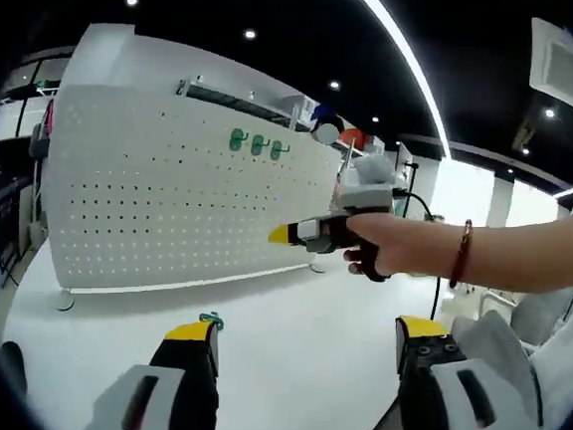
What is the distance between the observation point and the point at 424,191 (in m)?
4.589

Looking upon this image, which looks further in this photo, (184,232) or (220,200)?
(220,200)

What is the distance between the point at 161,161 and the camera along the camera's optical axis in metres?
0.310

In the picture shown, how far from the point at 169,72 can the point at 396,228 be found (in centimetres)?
295.4

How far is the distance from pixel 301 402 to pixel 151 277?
347 millimetres

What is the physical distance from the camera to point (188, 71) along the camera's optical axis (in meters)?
2.053

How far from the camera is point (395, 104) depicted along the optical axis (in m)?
3.218

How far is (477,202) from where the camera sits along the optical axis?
11.635 feet

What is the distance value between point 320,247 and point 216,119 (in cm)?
29.4

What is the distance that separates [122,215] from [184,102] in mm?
222

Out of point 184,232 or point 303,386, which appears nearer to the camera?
point 303,386

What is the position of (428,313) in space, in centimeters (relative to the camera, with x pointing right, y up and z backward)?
(39.9, -27.7, -45.0)

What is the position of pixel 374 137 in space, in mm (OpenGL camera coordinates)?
(2127, 1924, -4612)

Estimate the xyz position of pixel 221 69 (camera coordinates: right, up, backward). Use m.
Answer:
(-0.951, 2.038, -2.332)

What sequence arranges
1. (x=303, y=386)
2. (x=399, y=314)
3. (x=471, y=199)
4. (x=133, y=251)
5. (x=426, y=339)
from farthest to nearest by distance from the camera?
(x=471, y=199) > (x=399, y=314) > (x=133, y=251) > (x=303, y=386) > (x=426, y=339)

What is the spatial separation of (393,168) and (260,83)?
129.90 inches

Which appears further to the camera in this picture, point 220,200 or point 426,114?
point 426,114

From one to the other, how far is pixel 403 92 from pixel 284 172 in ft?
11.755

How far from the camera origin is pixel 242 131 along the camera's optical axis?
15.50 inches

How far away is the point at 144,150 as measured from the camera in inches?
11.16

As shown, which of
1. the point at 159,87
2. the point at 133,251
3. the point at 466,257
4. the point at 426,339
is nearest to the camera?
the point at 426,339

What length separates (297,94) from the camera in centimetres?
332.5

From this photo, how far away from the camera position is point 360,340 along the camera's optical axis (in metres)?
0.334
